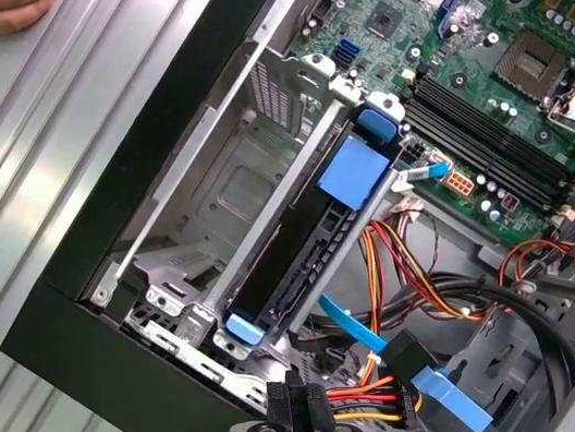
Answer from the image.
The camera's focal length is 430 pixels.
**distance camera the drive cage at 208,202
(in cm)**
34.6

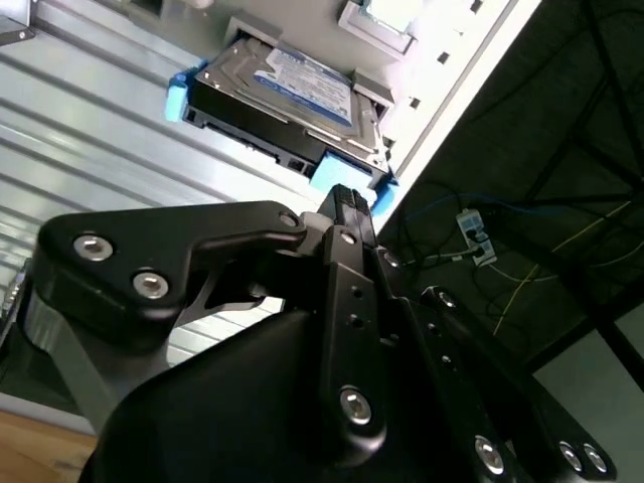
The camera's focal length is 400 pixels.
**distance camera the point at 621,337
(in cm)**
110.4

